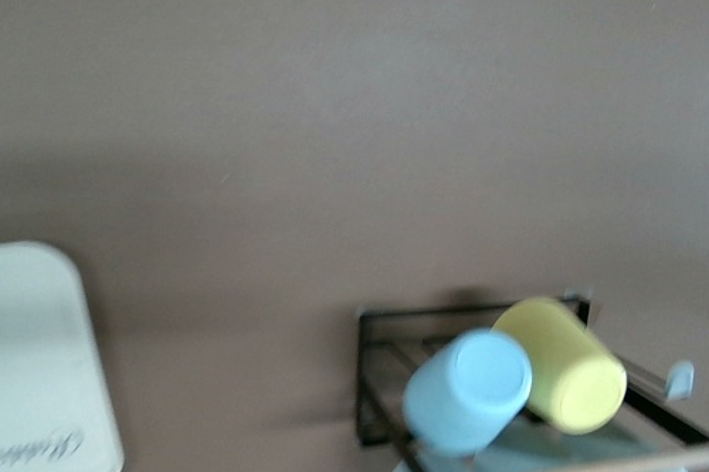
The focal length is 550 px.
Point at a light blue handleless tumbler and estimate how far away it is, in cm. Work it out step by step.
Location: (462, 396)
Opposite edges: (432, 356), (503, 427)
Span in the image = √((503 − 432)² + (427 − 356)²) = 100 px
True span ≈ 6.5 cm
Distance = focal length × true span / span in the image = 550 × 6.5 / 100 = 35.8 cm
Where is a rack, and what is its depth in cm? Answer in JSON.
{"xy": [397, 339], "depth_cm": 49.9}
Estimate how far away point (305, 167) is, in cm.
43.3
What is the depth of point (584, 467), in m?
0.363
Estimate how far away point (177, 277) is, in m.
0.434
